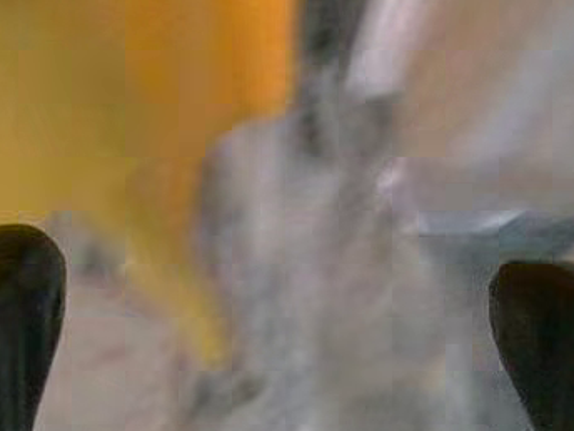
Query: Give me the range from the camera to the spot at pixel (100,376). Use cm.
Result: 69.5 centimetres
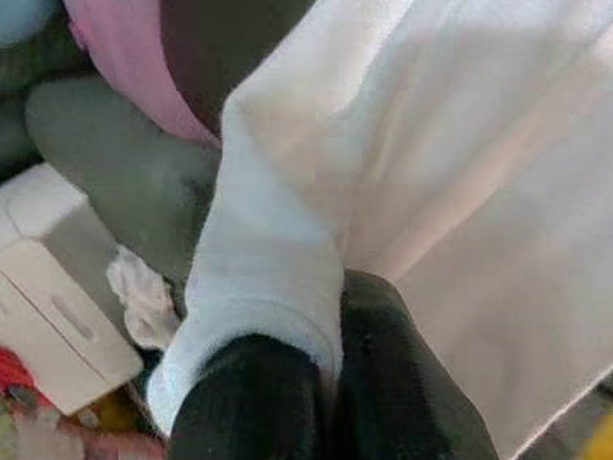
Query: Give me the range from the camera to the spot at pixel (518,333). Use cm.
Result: 10.7 centimetres
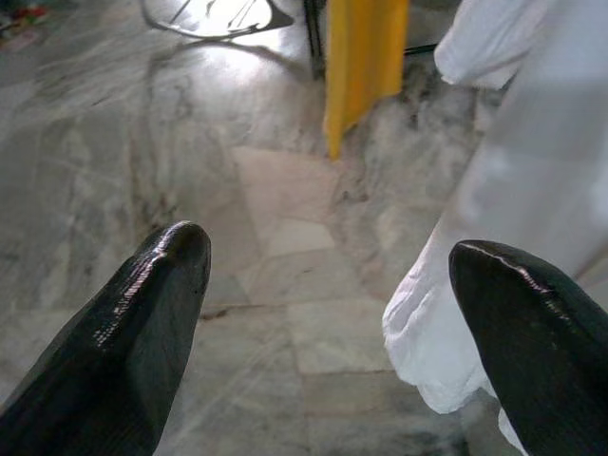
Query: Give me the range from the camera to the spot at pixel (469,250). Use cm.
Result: 9.4 centimetres
